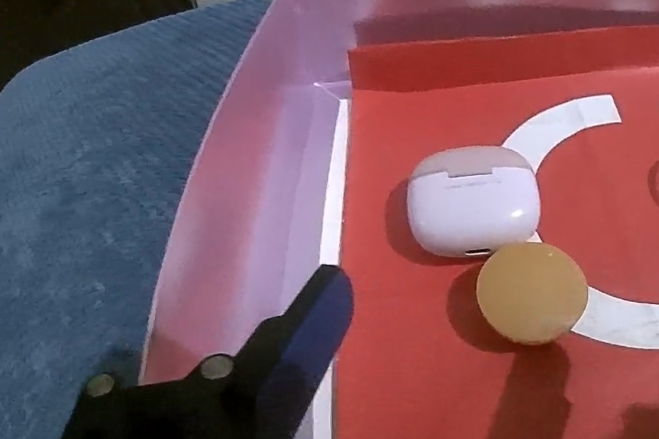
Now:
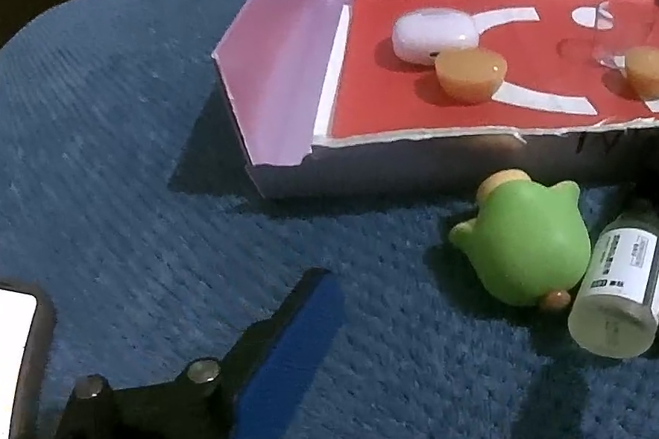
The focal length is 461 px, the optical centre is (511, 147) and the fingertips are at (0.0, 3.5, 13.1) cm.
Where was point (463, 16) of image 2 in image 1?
[512, 165]
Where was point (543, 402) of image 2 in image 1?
out of view
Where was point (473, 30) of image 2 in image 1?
[529, 185]
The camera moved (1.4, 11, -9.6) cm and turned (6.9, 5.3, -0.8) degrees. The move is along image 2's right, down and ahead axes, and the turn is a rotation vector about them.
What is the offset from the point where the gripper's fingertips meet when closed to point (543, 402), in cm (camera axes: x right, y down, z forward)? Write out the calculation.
Same point in image 1: out of view, so can't triangulate
Depth ≈ 12.7 cm
Right of the camera ≈ 1.0 cm
Down from the camera ≈ 7.9 cm
Offset = (right, down, depth) - fingertips = (1.0, 7.9, 12.7) - (0.0, 3.5, 13.1) = (1.0, 4.4, -0.4) cm
Between the fingers? no
